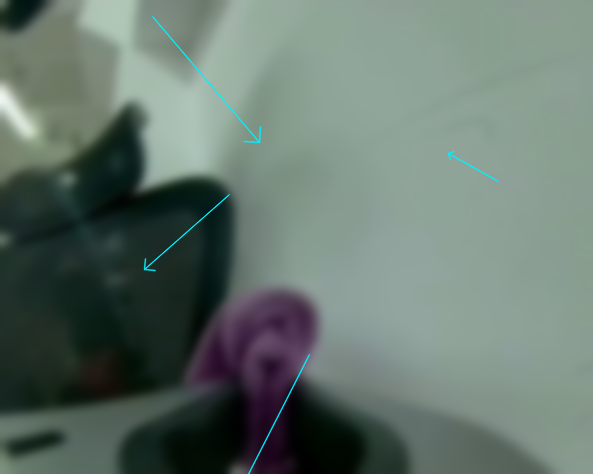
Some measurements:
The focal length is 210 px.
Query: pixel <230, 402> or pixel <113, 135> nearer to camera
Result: pixel <230, 402>
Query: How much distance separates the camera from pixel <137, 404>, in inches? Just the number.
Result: 2
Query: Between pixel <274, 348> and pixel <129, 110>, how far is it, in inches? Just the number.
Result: 13
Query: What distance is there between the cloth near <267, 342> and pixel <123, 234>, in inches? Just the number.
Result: 10
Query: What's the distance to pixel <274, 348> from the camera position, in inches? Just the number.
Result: 3
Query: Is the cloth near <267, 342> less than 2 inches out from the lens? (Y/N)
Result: N
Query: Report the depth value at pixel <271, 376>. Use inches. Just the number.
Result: 3
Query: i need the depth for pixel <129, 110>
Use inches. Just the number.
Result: 8
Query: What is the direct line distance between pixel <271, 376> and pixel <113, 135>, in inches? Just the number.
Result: 13
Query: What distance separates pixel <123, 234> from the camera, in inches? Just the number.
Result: 9
